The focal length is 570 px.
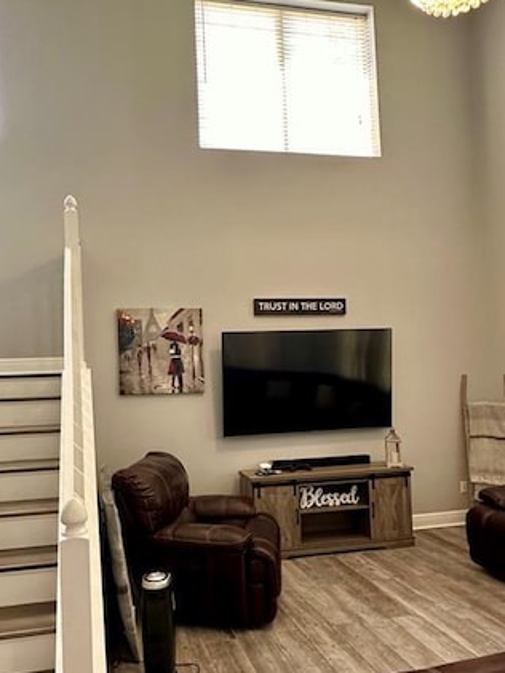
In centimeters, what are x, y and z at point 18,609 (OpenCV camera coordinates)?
(-95, 111, 216)

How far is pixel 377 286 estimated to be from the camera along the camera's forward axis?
17.6 ft

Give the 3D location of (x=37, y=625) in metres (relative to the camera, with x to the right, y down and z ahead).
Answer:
(-0.82, 1.10, 2.02)

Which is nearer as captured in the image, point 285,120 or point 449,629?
point 449,629

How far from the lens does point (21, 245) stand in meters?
4.44

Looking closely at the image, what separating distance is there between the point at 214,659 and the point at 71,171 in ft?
12.2

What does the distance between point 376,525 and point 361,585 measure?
86 centimetres

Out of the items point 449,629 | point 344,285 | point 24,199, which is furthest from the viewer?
point 344,285

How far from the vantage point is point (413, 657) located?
286cm

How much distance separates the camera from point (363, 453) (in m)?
5.15

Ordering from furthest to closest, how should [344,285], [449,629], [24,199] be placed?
[344,285], [24,199], [449,629]

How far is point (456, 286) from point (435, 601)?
3027 millimetres

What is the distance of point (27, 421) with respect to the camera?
330cm

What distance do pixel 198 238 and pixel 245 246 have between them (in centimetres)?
42

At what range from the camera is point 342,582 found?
396 cm

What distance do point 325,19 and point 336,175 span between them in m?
1.48

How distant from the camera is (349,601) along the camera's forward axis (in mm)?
3606

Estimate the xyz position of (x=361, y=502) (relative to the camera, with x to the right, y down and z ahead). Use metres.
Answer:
(0.88, 1.39, 4.72)

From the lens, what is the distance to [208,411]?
15.6ft

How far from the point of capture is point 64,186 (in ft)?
15.0

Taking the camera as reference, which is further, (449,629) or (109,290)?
(109,290)

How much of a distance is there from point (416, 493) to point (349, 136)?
3.37m

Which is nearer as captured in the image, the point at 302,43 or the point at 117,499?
the point at 117,499
